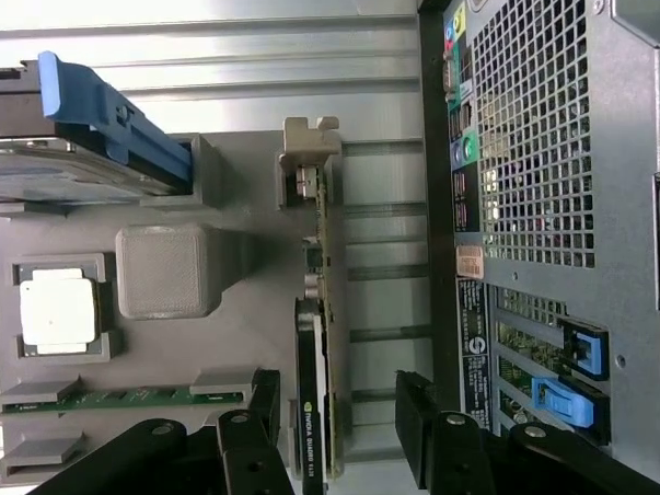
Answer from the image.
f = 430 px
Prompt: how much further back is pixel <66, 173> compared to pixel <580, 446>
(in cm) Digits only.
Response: 6.4

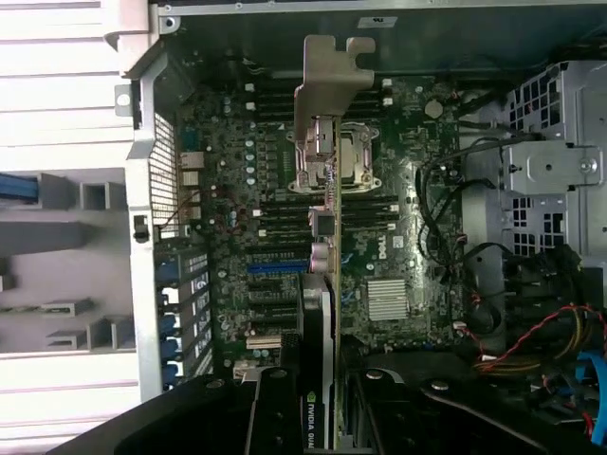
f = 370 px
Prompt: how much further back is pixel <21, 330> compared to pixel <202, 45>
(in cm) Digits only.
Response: 10.6

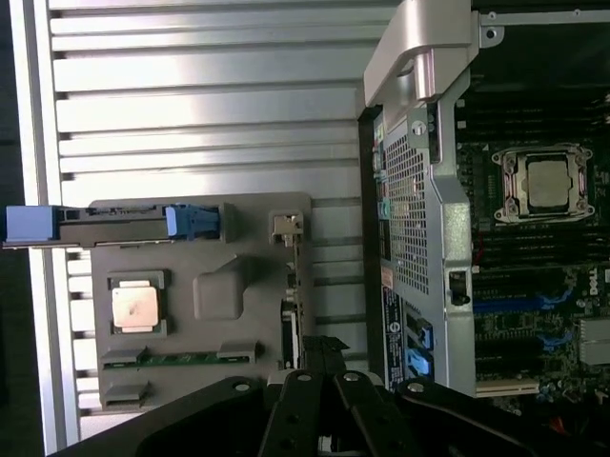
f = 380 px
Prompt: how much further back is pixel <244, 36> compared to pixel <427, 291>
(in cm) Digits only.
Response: 13.1

